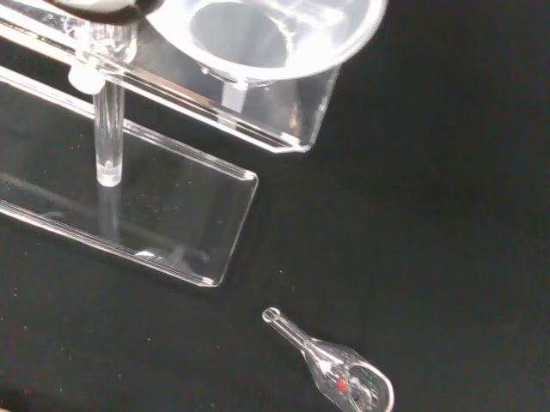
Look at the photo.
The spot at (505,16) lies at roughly 579 millimeters from the camera.
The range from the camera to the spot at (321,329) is 382 millimeters.
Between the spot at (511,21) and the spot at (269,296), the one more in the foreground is the spot at (269,296).
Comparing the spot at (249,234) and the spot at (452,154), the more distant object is the spot at (452,154).
